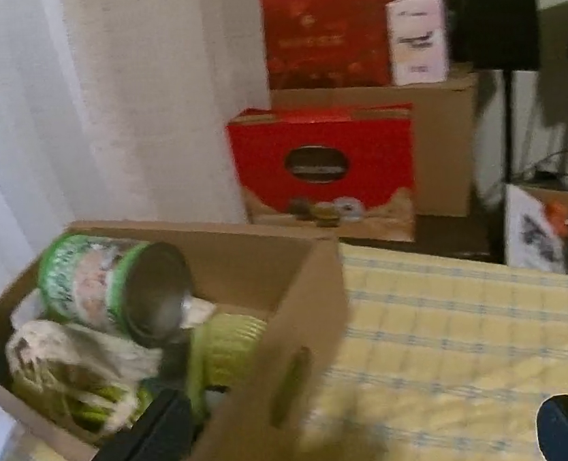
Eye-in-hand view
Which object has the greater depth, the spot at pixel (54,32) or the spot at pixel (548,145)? Looks like the spot at pixel (548,145).
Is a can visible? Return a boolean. True
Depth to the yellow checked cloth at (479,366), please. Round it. 30 centimeters, roughly.
